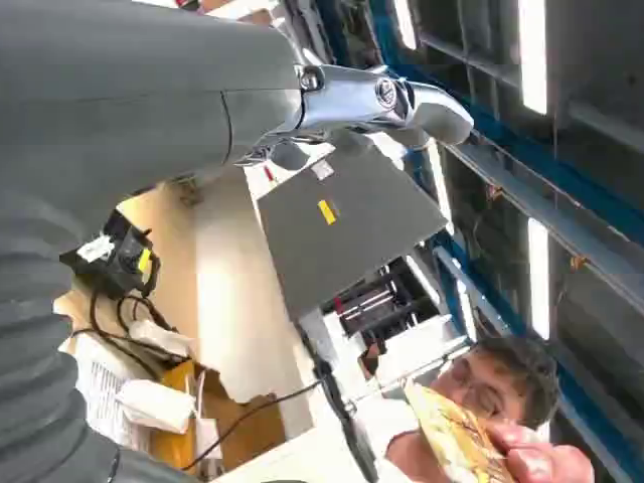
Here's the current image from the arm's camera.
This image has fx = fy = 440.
From the viewpoint of this photo, point (x=304, y=464) is 47.7 cm away.
From the viewpoint of this photo, point (x=100, y=423) is 52.2 cm away.
From the viewpoint of this photo, point (x=145, y=396) is 59.3 cm away.
